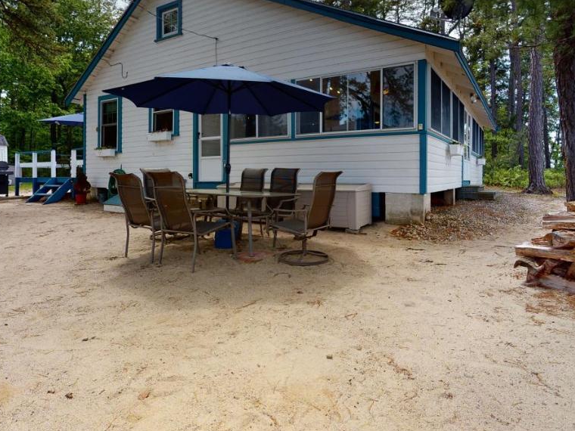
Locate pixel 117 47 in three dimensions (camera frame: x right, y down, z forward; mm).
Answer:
(-4653, -4712, 10355)

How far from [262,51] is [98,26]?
60.6ft

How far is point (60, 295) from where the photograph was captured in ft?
11.6

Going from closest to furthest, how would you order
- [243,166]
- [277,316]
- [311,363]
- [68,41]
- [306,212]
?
1. [311,363]
2. [277,316]
3. [306,212]
4. [243,166]
5. [68,41]

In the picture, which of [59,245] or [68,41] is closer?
[59,245]

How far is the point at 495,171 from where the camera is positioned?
741 inches

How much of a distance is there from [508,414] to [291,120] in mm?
6493

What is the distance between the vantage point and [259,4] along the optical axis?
25.3 feet

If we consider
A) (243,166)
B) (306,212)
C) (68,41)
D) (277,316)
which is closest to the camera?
(277,316)

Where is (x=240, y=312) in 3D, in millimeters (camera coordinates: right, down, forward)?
(-337, 720, 3011)

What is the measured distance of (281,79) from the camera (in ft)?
24.8

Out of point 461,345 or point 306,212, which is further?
point 306,212

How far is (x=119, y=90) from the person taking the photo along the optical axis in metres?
4.95

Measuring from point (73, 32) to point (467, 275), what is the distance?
80.8 feet

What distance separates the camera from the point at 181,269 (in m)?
4.15

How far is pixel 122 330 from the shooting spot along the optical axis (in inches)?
109

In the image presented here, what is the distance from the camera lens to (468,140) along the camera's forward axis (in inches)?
450

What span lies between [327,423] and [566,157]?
6.91 meters

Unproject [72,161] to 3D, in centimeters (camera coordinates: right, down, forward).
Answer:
(-680, -182, 1246)

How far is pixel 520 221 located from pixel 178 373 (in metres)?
7.24

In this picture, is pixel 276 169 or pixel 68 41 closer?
pixel 276 169

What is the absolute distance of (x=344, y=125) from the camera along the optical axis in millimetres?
6866

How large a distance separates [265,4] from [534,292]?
7277 millimetres
